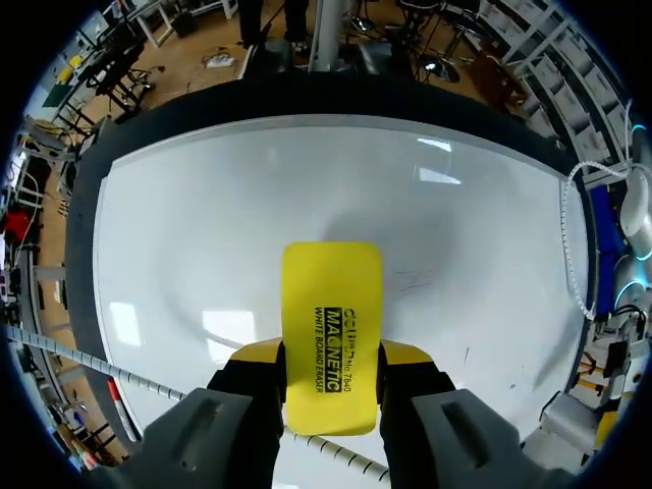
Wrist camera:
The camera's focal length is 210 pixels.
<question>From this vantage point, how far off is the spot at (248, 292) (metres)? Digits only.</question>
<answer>0.164</answer>
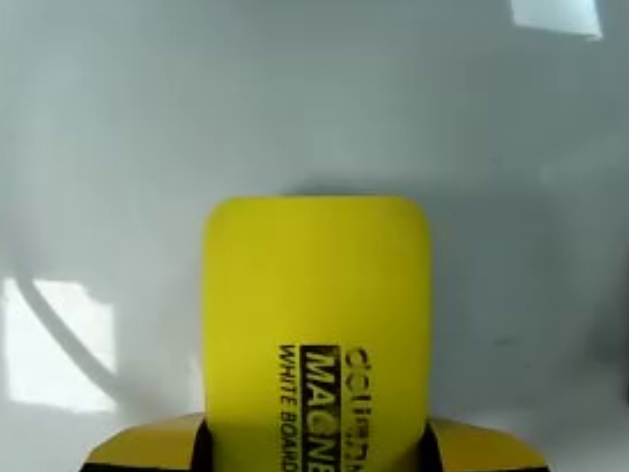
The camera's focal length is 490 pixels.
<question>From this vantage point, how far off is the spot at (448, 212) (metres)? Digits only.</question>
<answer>0.143</answer>
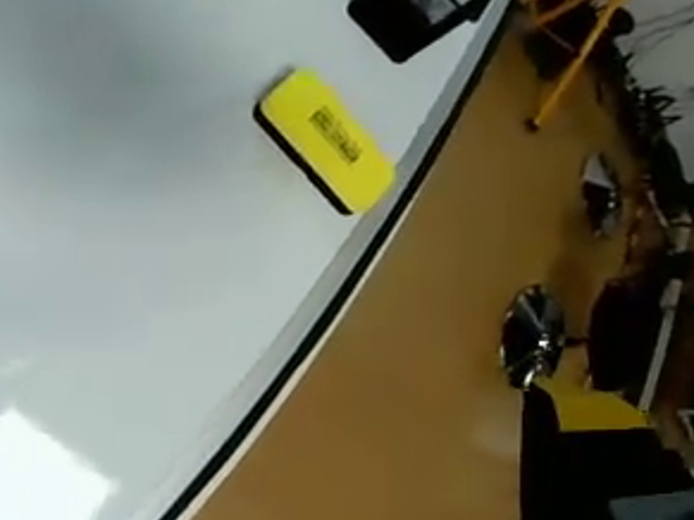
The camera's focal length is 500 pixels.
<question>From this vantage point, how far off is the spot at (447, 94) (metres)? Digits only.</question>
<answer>0.458</answer>
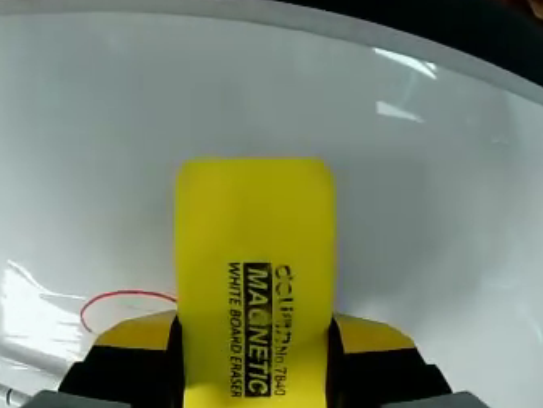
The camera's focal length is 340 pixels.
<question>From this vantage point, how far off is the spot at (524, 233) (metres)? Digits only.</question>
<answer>0.173</answer>
